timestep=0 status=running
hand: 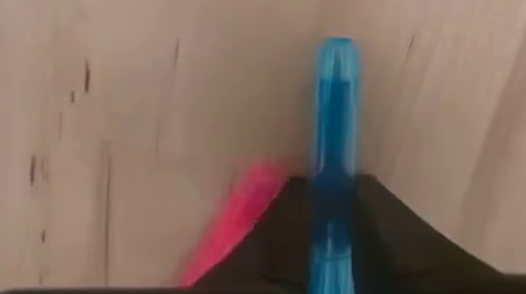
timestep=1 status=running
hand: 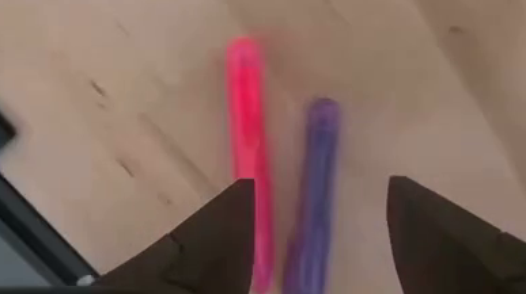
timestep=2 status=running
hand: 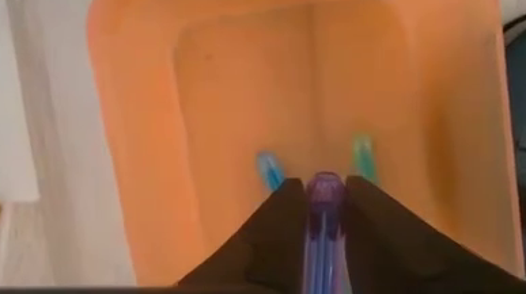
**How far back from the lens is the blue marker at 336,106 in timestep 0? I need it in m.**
0.100 metres

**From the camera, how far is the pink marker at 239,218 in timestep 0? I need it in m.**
0.113 metres

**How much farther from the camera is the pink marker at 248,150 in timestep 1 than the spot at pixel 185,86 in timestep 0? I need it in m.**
0.040 metres

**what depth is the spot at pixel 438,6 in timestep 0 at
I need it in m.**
0.093 metres

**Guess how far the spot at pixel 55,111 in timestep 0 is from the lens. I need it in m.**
0.106 metres

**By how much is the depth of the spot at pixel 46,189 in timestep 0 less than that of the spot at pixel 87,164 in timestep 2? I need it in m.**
0.098 metres

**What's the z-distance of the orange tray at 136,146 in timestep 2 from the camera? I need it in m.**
0.209 metres

